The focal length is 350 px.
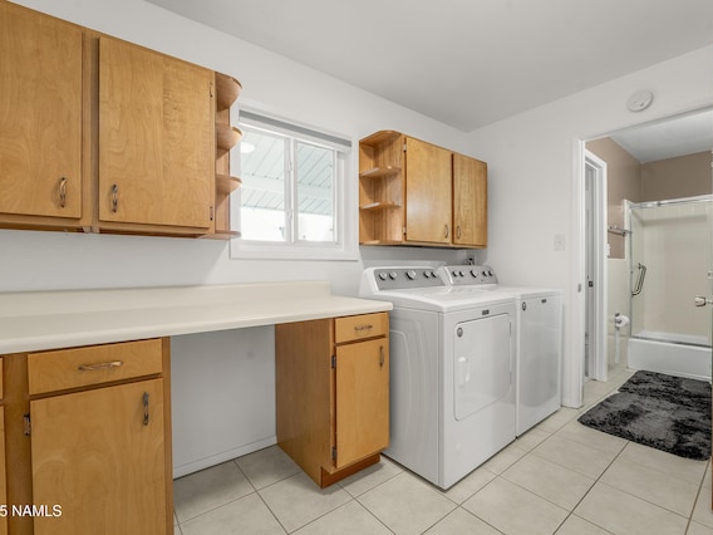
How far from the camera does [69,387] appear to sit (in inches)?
42.9

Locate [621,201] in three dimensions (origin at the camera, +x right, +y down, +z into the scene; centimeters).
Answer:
(320, -79, 408)

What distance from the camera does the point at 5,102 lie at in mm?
1250

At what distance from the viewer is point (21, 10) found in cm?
128

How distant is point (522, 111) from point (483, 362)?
92.4 inches

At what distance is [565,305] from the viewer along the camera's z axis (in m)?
2.77

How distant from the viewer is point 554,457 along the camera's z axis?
2.00m

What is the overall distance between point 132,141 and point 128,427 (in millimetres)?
1128

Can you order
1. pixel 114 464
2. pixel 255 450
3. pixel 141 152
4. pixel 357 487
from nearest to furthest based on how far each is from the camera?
pixel 114 464, pixel 141 152, pixel 357 487, pixel 255 450

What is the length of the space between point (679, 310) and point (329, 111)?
476 centimetres

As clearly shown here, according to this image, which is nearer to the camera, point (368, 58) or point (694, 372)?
point (368, 58)

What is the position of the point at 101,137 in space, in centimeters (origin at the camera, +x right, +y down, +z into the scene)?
(-103, -53, 142)

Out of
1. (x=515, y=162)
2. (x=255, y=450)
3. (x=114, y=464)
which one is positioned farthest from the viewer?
(x=515, y=162)

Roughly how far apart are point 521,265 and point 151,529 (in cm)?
302

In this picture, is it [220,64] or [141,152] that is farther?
[220,64]

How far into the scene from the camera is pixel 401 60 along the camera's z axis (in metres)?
2.31

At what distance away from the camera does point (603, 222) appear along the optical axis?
11.1 ft

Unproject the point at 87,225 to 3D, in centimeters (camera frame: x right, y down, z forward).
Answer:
(-110, -17, 144)

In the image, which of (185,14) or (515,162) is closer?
(185,14)

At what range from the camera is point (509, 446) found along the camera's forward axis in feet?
7.04

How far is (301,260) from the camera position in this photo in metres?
2.33

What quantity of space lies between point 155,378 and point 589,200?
12.9ft

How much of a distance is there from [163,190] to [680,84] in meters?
3.20
